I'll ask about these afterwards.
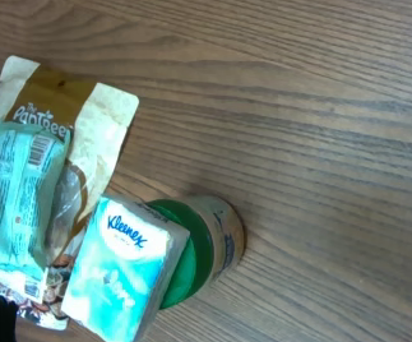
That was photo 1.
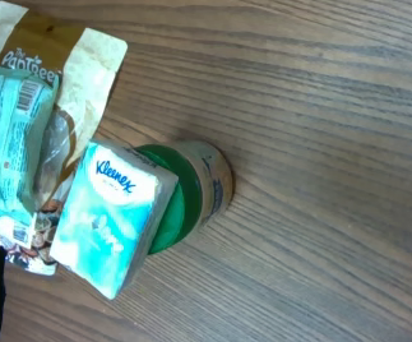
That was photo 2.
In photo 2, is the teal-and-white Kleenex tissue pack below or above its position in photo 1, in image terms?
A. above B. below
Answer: A
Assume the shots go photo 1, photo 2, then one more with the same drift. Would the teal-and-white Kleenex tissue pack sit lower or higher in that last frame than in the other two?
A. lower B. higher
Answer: B
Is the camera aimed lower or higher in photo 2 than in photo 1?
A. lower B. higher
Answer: A
